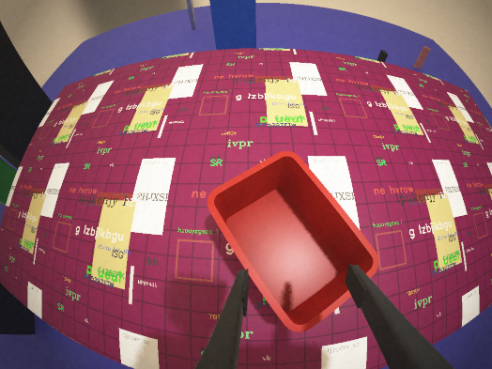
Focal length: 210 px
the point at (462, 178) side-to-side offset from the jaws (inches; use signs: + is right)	+13.3
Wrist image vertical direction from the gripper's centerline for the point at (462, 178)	up
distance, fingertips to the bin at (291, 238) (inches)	4.5
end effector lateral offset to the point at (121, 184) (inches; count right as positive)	-8.3
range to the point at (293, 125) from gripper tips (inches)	8.9
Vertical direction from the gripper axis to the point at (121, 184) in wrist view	up
